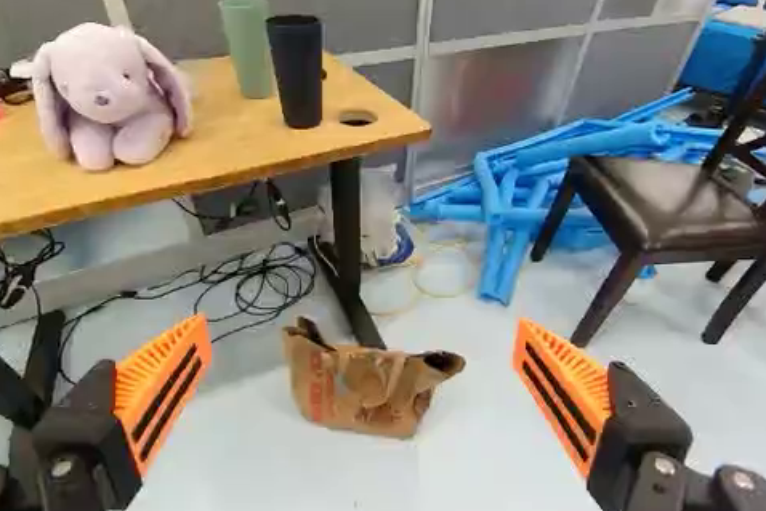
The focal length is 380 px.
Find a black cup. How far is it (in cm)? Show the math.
Location: (294, 34)
Edge pixels: (274, 71), (321, 71)
Span in the image = 321 - 274 = 47 px
Physical span: about 7.4 cm
Distance = focal length * physical span / span in the image = 380 * 7.4 / 47 = 59.8 cm
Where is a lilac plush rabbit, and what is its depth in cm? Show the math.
Location: (112, 98)
Edge pixels: (101, 24), (123, 161)
Span in the image = sqrt((123 - 101)^2 + (161 - 24)^2) = 139 px
Physical span: about 18.1 cm
Distance = focal length * physical span / span in the image = 380 * 18.1 / 139 = 49.5 cm
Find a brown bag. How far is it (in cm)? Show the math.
Location: (346, 386)
Edge pixels: (288, 365), (430, 399)
Span in the image = sqrt((430 - 288)^2 + (399 - 365)^2) = 146 px
Physical span: about 34.6 cm
Distance = focal length * physical span / span in the image = 380 * 34.6 / 146 = 90.1 cm
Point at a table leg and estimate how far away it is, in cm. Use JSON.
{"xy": [340, 260], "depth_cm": 110.7}
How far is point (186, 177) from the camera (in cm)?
55.7
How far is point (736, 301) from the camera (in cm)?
106.0
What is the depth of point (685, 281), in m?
1.377
